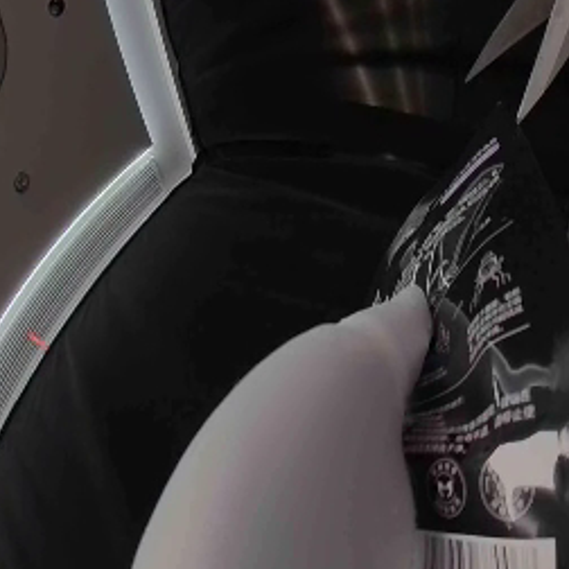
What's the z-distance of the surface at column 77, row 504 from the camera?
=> 25.1 inches
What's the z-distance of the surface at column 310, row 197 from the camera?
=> 43.1 inches
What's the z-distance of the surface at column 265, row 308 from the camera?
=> 33.6 inches
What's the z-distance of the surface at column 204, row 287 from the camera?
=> 38.2 inches
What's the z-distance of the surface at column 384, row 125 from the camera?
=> 38.7 inches
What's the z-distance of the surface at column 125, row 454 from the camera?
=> 27.3 inches
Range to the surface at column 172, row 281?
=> 40.7 inches
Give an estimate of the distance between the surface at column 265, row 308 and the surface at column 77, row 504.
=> 26.6 inches
